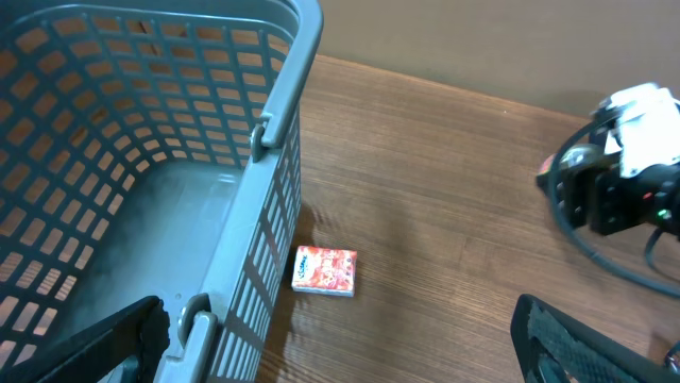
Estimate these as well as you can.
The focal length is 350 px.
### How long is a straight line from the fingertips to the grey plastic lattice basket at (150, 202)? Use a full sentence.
From the fingertips, the distance to the grey plastic lattice basket at (150, 202) comes to 442 mm.

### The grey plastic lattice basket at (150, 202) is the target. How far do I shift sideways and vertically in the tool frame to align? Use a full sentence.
To center the grey plastic lattice basket at (150, 202) on the tool axis, the gripper moves 254 mm to the left and 141 mm down.

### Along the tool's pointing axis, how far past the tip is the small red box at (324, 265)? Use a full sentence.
Moving straight along its axis, the tool tip reaches the level of the small red box at (324, 265) after 260 mm.

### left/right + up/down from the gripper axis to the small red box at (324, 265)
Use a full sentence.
The alignment correction needed for the small red box at (324, 265) in the end effector's frame is 19 mm to the left and 187 mm down.

